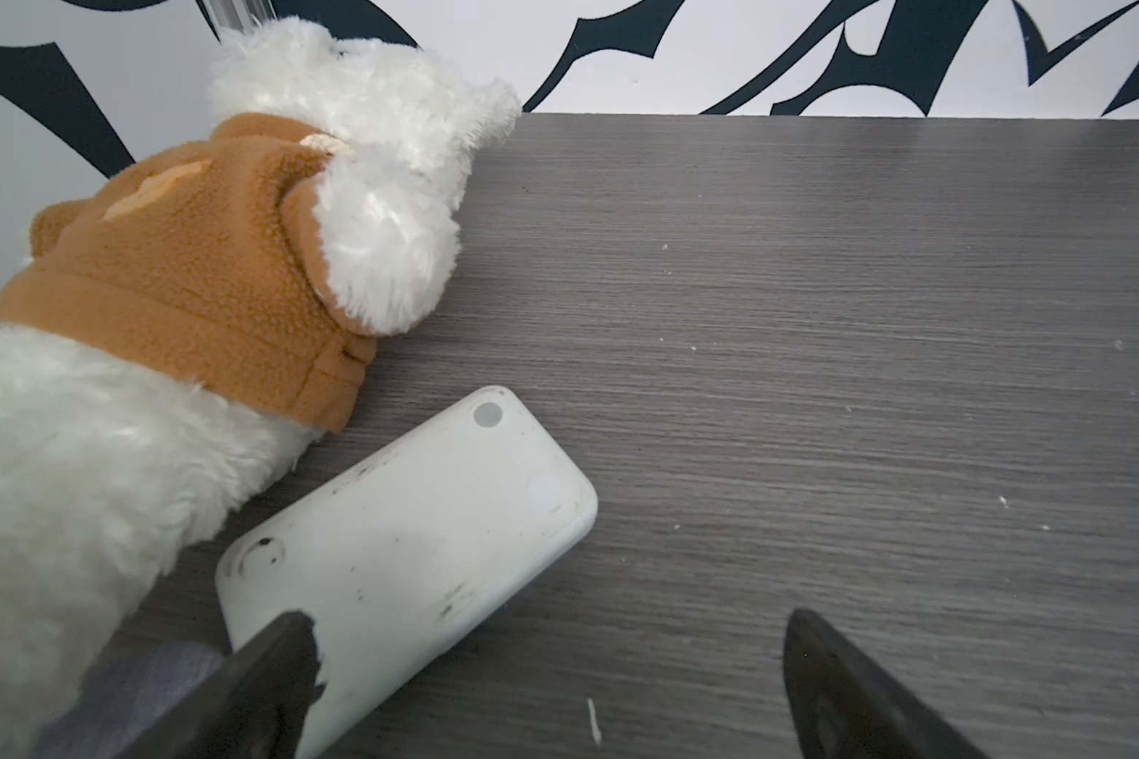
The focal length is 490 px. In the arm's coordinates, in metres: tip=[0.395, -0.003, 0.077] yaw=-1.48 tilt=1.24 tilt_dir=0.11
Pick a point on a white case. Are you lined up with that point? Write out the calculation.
White case: pixel (401, 554)
Going straight down, the gripper lands at: (546, 715)
Offset right in the picture ≈ -0.043 m
Offset up in the picture ≈ 0.033 m
Picture right, in the arm's axes = (cos(yaw), sin(yaw)) = (cos(-1.48), sin(-1.48)) = (0.091, -0.996)
Picture up, in the arm's axes = (-sin(yaw), cos(yaw)) = (0.996, 0.091)
Move = offset right · picture right + offset up · picture up = -0.043 · (0.091, -0.996) + 0.033 · (0.996, 0.091) = (0.029, 0.046) m
Goal = tip + move = (0.395, -0.003) + (0.029, 0.046) = (0.424, 0.043) m
Distance to move = √(0.029² + 0.046²) = 0.054 m
Lined up (within 0.02 m)? 0.054 ≥ 0.02, so no
